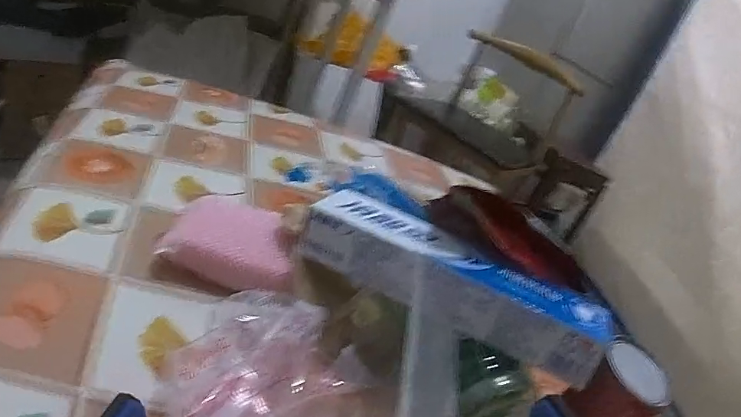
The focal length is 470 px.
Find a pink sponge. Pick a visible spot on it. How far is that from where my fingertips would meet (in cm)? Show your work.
Where the fingertips would meet: pixel (330, 395), depth ~ 13.1 cm
Pink sponge: pixel (236, 245), depth ~ 30.3 cm
Forward = object depth - fingertip depth = 30.3 - 13.1 = 17.2 cm
Right of the fingertips ~ -6.2 cm
Down from the fingertips ~ -5.3 cm
Distance = sqrt(forward**2 + right**2 + down**2) = sqrt(17.2**2 + (-6.2)**2 + (-5.3)**2) = 19.0 cm
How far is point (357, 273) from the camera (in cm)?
28.6
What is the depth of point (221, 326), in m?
0.28
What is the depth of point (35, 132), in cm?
105.9
